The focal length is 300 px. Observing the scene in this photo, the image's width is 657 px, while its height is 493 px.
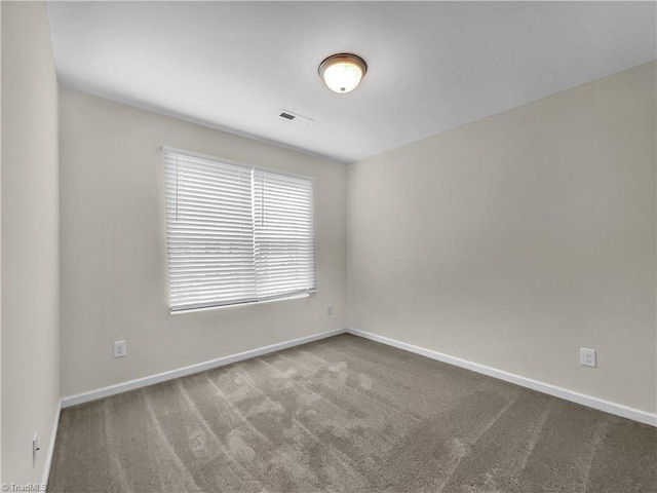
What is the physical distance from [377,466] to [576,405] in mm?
1720

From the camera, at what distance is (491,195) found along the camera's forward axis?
279 cm

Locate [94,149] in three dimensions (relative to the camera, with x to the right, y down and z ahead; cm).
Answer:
(-187, -78, 237)

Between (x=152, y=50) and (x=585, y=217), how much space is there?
10.6 ft

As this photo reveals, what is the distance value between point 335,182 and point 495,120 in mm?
2025

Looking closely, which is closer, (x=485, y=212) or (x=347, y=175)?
(x=485, y=212)

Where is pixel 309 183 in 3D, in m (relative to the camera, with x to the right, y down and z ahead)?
(-0.24, -0.81, 3.82)

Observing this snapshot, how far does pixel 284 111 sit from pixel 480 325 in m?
2.72

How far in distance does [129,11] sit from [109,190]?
1373mm

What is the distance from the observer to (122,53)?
6.21 ft

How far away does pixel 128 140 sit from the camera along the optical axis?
252 cm

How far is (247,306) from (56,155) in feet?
6.61

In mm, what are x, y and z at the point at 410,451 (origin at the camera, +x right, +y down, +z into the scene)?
(480, 1204, 1742)

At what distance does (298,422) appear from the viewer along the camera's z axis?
2029mm

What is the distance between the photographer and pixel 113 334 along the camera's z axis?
2424mm

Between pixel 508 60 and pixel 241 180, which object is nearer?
pixel 508 60

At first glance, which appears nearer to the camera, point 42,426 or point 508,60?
point 42,426

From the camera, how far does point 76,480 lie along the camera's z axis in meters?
1.52

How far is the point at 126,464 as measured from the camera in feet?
5.35

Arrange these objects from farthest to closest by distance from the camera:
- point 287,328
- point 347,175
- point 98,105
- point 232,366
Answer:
point 347,175
point 287,328
point 232,366
point 98,105

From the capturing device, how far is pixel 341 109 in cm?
266

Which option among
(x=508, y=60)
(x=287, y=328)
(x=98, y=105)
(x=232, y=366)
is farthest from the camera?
(x=287, y=328)

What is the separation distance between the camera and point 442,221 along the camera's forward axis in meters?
3.17
